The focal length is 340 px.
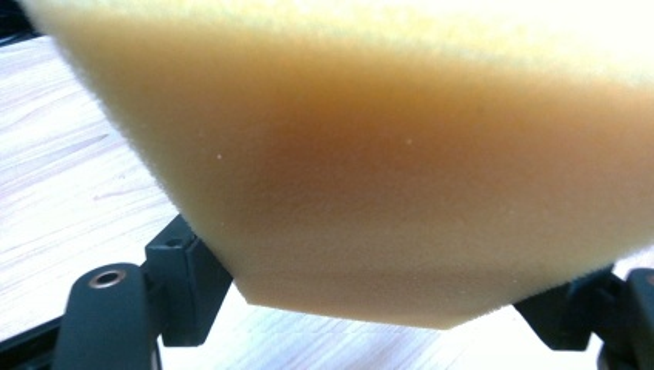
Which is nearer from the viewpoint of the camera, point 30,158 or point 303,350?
point 303,350

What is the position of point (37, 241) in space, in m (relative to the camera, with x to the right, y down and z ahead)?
(-0.184, 0.036, 0.211)

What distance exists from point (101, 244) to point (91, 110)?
0.134m

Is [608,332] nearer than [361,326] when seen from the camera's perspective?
Yes

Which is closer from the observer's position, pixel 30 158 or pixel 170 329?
pixel 170 329

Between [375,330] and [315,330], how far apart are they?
0.111ft

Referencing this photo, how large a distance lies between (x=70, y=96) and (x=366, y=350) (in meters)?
0.316

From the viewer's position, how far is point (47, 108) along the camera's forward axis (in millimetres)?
280

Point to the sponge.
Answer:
(370, 176)

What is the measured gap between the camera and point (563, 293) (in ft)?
0.221

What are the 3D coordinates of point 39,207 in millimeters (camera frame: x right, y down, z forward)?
(-196, 15, 226)

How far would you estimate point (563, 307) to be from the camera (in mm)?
67

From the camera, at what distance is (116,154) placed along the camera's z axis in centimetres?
25.4

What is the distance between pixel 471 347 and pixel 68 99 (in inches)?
14.17

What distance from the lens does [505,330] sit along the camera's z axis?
0.190 meters

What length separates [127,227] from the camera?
8.63 inches

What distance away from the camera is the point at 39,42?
334 millimetres

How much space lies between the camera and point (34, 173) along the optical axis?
241 millimetres
